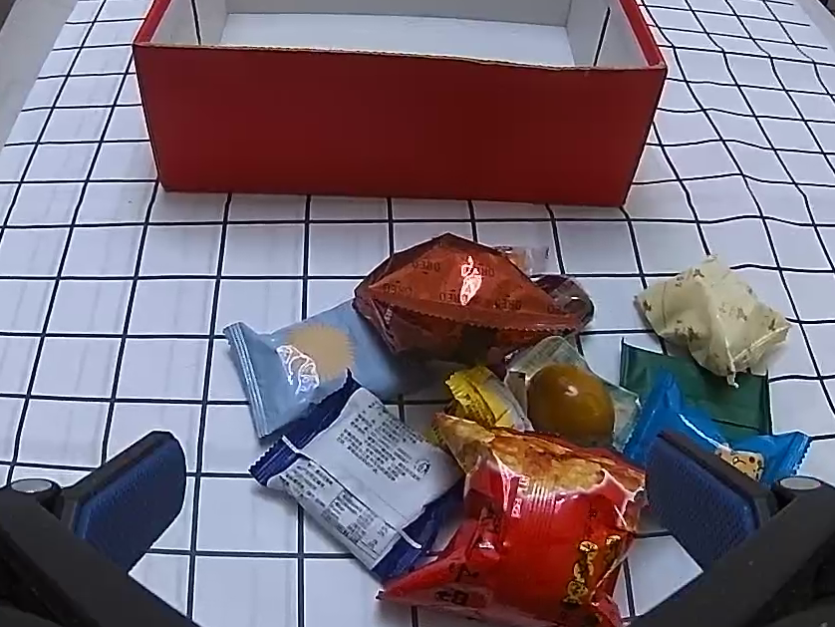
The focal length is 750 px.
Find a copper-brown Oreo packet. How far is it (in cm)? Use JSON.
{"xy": [454, 300], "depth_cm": 30.3}
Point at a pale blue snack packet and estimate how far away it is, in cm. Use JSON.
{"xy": [288, 368], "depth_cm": 34.6}
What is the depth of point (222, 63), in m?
0.36
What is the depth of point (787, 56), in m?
0.59
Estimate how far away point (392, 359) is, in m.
0.36
